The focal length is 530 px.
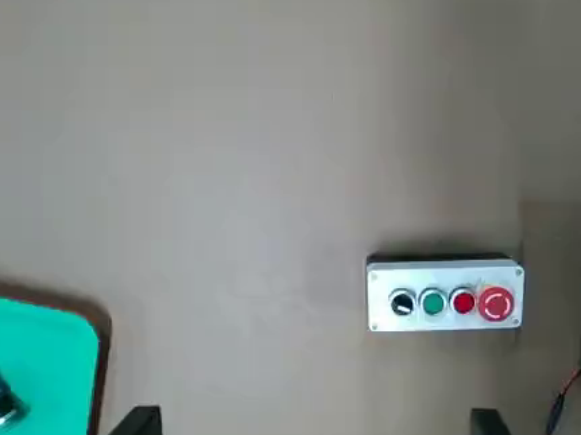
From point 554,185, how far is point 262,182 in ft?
1.126

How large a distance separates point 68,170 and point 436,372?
51.0cm

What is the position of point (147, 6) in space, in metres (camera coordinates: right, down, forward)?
(-0.155, -0.232, 0.605)

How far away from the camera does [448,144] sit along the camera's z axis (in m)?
0.592

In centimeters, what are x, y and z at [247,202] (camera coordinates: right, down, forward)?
(-5.0, -1.7, 62.9)

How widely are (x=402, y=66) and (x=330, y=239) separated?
213mm

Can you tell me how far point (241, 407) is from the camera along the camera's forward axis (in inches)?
26.55

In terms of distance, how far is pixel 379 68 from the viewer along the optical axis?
587 millimetres

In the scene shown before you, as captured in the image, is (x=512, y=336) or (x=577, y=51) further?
(x=512, y=336)

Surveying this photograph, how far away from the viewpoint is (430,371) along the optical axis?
2.098 ft

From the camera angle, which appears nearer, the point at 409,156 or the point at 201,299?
the point at 409,156

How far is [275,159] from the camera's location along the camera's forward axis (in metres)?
0.617

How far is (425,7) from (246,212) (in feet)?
1.004

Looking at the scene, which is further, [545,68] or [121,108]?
[121,108]

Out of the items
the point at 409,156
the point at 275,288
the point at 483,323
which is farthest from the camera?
the point at 275,288

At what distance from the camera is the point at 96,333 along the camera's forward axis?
63.8 cm

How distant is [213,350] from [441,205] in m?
0.335

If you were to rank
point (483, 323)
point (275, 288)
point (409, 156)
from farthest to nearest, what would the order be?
point (275, 288) → point (409, 156) → point (483, 323)

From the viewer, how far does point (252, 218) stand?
632 mm

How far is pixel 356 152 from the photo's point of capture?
60.6 centimetres

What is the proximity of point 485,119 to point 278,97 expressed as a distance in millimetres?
237

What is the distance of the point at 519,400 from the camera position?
63.3cm

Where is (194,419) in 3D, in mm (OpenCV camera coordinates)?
(-124, 264, 684)
